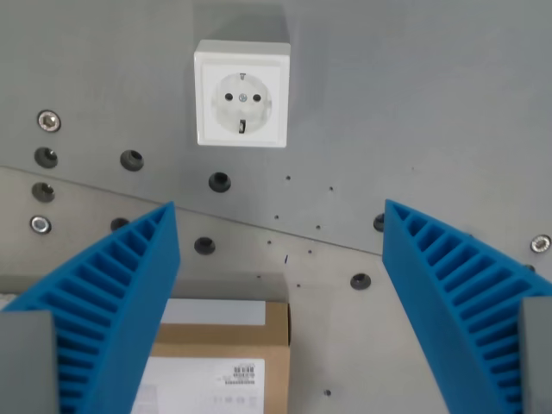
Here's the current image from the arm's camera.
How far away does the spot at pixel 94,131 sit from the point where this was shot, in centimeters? about 40.1 centimeters
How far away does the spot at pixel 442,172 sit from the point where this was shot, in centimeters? about 41.5 centimeters
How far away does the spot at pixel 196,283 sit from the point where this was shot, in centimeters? about 46.3 centimeters
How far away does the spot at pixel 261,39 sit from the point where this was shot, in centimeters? about 37.0 centimeters
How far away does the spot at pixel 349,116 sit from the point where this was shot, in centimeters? about 39.4 centimeters
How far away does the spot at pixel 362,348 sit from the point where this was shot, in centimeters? about 49.5 centimeters
